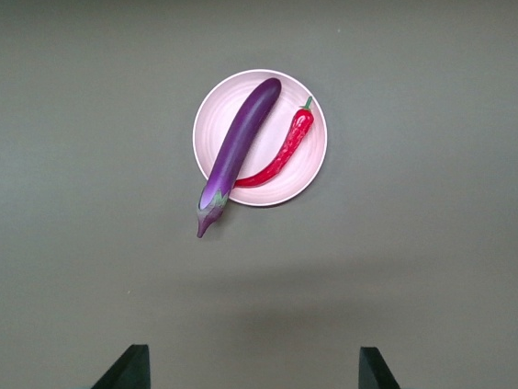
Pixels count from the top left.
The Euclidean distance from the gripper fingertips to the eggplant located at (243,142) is 15.0 in.
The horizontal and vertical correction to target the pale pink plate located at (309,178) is 2.2 in right and 3.5 in up.
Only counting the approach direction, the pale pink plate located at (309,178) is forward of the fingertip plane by 14.6 in.
